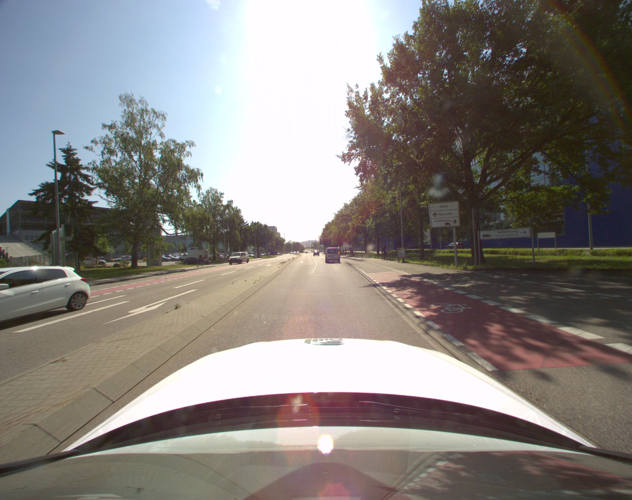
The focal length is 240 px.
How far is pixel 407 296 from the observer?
727 centimetres

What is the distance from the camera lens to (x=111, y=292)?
38.7 feet

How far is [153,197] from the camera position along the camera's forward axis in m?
28.2

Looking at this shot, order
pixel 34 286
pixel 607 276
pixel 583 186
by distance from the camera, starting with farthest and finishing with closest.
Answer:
pixel 583 186 > pixel 607 276 > pixel 34 286

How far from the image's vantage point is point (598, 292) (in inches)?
223

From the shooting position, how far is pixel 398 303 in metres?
6.35

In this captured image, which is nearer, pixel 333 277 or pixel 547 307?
pixel 547 307

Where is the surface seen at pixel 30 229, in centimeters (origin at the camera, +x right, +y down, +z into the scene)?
(-9714, -635, 7927)

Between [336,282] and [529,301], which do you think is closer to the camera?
[529,301]

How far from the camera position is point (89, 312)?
698 cm

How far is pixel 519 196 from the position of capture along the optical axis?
17.0 metres

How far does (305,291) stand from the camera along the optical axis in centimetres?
855

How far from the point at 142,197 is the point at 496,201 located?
38.0 meters

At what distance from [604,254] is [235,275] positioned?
25323 mm

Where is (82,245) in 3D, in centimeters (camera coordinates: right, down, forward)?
(-2741, -30, 2724)

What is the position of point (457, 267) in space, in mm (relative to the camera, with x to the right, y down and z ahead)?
(7258, 1009, 12503)

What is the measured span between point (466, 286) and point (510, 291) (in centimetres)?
132

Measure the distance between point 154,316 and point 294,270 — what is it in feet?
43.5

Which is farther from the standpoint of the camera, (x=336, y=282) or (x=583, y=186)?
(x=583, y=186)

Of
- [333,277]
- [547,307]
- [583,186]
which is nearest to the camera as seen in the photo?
[547,307]

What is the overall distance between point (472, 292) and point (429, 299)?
4.77 ft

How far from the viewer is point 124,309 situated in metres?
7.02

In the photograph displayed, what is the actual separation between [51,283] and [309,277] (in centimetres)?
955
